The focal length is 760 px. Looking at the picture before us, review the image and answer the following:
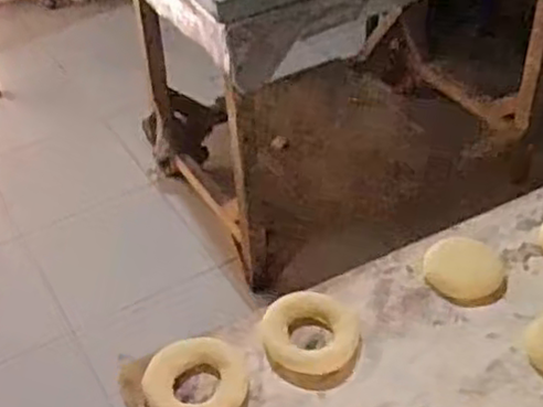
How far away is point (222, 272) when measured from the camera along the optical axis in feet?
6.202

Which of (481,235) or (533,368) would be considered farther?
(481,235)

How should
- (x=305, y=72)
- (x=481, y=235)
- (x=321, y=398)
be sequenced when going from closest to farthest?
(x=321, y=398) → (x=481, y=235) → (x=305, y=72)

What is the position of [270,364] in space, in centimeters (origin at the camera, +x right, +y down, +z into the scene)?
(-0.1, 12.0, 56.4)

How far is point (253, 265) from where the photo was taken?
1788 mm

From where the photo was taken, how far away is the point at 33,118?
2716mm

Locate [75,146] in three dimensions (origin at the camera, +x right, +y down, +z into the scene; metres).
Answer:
(-0.701, -0.205, 2.689)

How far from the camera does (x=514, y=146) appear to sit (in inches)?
80.96

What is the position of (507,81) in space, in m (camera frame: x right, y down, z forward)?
(0.608, -0.316, 2.047)

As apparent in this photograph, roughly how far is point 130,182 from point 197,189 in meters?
0.546

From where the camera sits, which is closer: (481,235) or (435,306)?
(435,306)

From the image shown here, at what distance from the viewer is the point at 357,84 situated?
2422 mm

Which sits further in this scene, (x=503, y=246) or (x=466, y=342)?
(x=503, y=246)

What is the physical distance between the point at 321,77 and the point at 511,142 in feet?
2.075

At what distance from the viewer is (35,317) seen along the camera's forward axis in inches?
73.16

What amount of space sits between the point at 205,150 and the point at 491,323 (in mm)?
1694

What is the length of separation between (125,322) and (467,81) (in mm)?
1113

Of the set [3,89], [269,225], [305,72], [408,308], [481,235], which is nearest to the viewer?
[408,308]

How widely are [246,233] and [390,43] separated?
919 mm

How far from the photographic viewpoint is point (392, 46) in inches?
93.16

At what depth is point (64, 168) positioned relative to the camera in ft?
8.865

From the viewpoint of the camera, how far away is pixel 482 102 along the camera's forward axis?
82.80 inches

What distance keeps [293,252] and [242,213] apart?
15.3 cm
